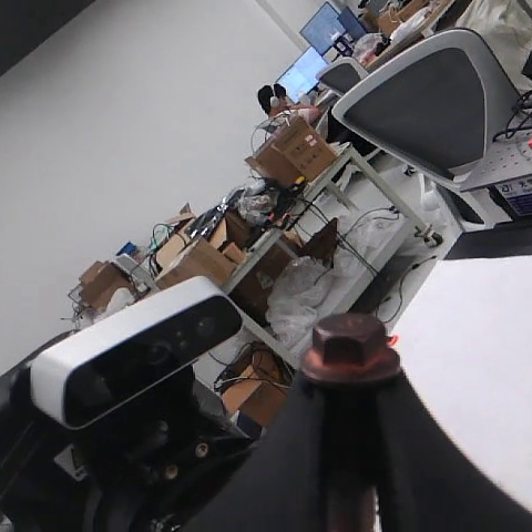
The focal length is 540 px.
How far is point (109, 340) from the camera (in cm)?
24.1
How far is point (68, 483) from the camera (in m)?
0.241
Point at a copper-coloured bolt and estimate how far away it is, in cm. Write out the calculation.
Pixel: (351, 354)
Edge pixels: (311, 349), (390, 349)
Size in pixels = 390 - 311 = 79 px
Actual size ≈ 1.6 cm
Depth = focal length * actual size / size in pixels = 540 * 1.6 / 79 = 10.9 cm
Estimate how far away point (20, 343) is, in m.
3.234
